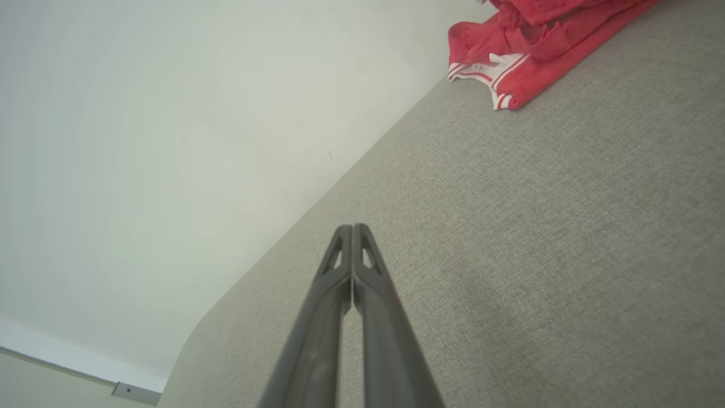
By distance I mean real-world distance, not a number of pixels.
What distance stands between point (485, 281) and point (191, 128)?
2.112 feet

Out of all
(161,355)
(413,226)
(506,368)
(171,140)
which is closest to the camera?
(506,368)

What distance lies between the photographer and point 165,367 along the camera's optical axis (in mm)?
1038

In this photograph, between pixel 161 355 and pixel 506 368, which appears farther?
pixel 161 355

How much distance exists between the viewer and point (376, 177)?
0.357m

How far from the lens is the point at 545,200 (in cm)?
17.5

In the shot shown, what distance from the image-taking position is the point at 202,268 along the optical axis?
31.05 inches

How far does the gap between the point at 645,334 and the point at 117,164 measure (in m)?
0.857

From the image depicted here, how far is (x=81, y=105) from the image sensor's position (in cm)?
53.8

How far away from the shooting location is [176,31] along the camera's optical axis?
48.7cm

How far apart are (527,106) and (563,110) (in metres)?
0.032

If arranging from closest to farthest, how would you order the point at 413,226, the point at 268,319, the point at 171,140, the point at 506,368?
1. the point at 506,368
2. the point at 413,226
3. the point at 268,319
4. the point at 171,140

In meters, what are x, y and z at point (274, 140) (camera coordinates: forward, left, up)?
(0.608, 0.194, 0.184)

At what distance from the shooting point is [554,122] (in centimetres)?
20.1

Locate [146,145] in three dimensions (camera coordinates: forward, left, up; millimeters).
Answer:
(591, 470, 172)

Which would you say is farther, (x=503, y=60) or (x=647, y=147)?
(x=503, y=60)

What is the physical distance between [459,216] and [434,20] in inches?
18.71

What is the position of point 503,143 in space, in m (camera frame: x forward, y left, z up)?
(0.226, -0.114, 0.067)

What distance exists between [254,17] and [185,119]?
0.245 metres

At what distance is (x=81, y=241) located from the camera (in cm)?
71.3

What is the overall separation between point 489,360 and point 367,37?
1.848ft

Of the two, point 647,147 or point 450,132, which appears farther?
point 450,132

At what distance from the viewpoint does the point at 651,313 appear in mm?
115
